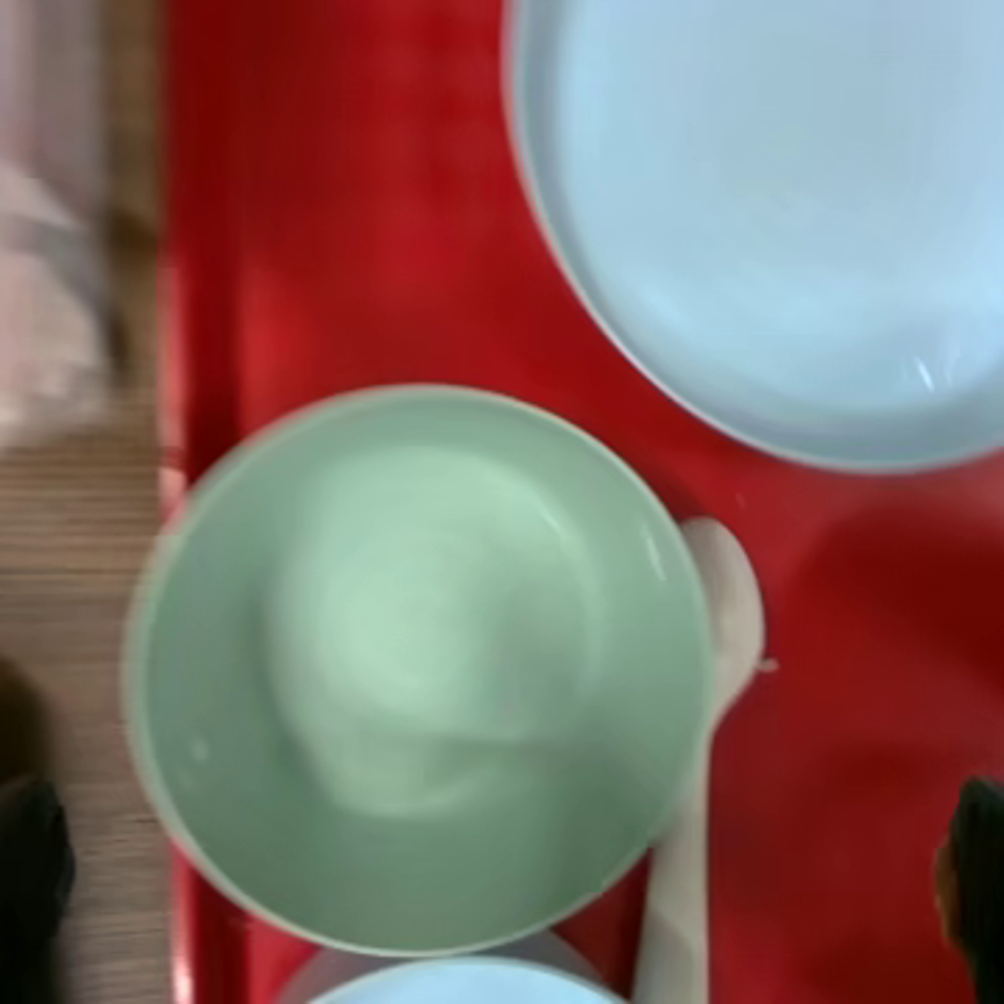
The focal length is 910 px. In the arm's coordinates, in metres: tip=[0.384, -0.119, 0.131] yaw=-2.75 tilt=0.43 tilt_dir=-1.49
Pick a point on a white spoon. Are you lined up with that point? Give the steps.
White spoon: pixel (676, 932)
Going straight down, the gripper lands at: (434, 612)
Gap right in the picture: about 0.066 m
Gap up in the picture: about -0.088 m
Picture right, in the arm's axes = (cos(yaw), sin(yaw)) = (cos(-2.75), sin(-2.75)) = (-0.924, -0.382)
Picture up, in the arm's axes = (-sin(yaw), cos(yaw)) = (0.382, -0.924)
Move = gap right * picture right + gap up * picture up = 0.066 * (-0.924, -0.382) + (-0.088) * (0.382, -0.924) = (-0.095, 0.056) m
Target = tip + move = (0.384, -0.119) + (-0.095, 0.056) = (0.289, -0.063) m
Distance to move = sqrt((-0.095)^2 + 0.056^2) = 0.110 m
Lined up (within 0.02 m)? 0.110 >= 0.02, so no
